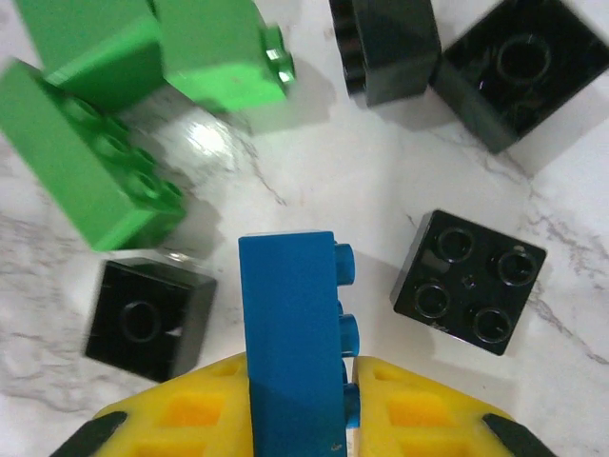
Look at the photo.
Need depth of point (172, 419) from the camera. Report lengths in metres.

0.069 metres.

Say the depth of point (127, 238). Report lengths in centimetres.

11.5 centimetres.

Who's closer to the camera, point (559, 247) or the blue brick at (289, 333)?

The blue brick at (289, 333).

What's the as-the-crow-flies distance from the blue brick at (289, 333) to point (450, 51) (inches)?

3.3 inches.

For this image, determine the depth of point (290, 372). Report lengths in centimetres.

7.4 centimetres.

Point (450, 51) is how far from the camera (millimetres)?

99 millimetres.

